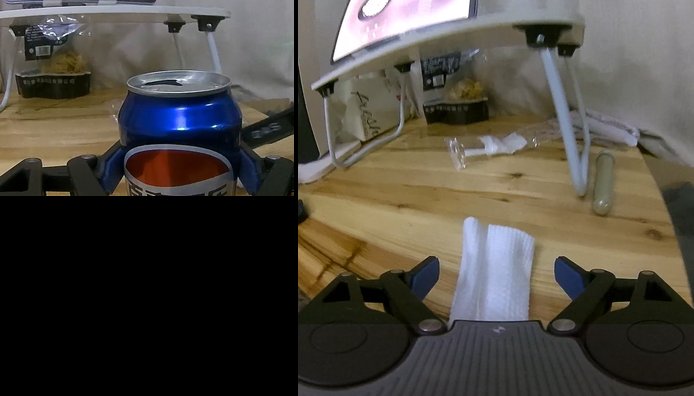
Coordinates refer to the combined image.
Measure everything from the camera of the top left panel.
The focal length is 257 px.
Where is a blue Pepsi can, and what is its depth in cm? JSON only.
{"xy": [179, 122], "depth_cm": 10.0}
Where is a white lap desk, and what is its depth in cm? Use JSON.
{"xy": [91, 15], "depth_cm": 36.1}
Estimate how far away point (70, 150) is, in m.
0.343
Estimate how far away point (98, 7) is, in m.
0.335
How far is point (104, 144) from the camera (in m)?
0.371
